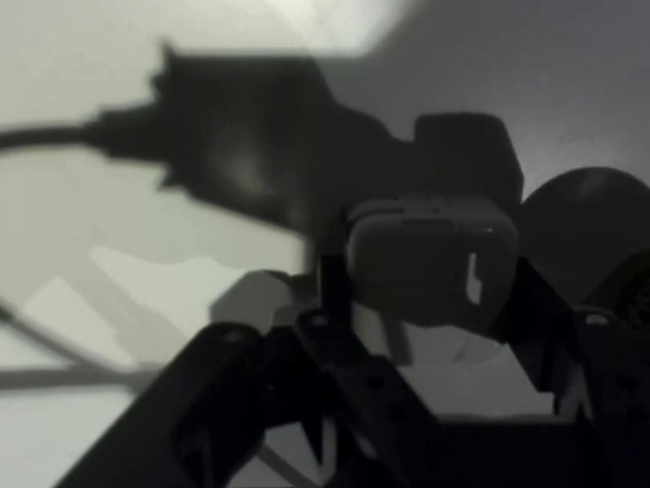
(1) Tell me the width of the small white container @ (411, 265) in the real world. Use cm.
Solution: 4.5 cm
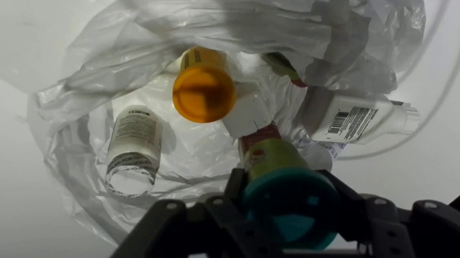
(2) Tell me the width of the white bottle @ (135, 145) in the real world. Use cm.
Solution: 4.4 cm
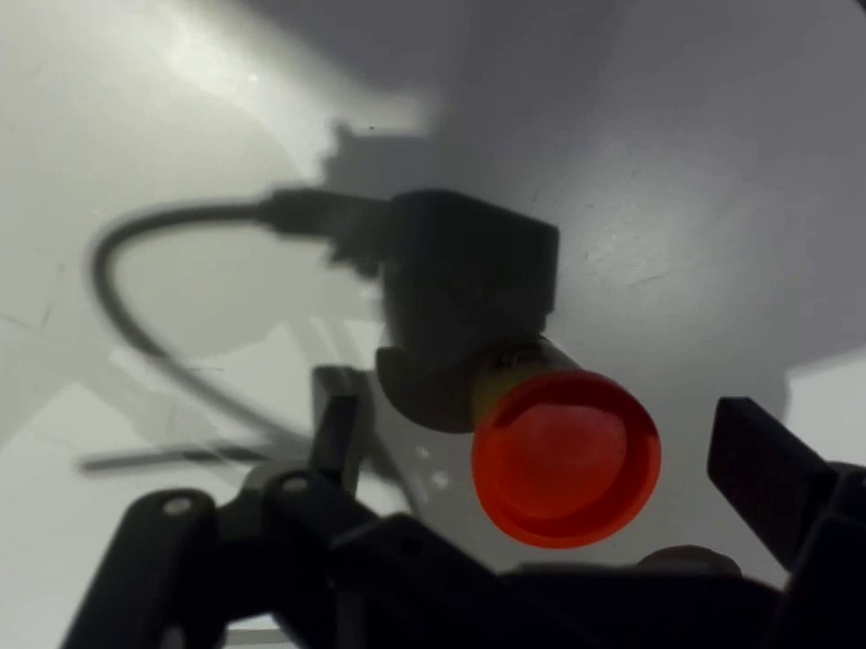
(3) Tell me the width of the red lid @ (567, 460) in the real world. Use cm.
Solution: 5.1 cm
